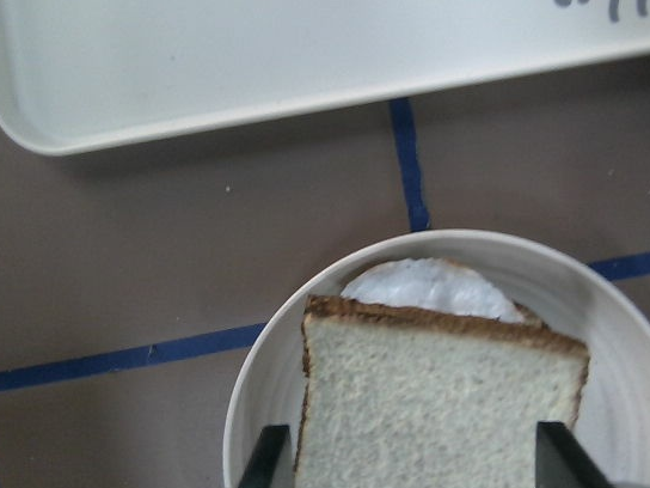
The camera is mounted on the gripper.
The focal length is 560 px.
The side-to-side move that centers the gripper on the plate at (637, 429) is 102 millimetres right.
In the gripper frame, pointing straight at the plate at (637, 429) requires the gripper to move down.
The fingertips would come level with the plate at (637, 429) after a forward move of 75 millimetres.
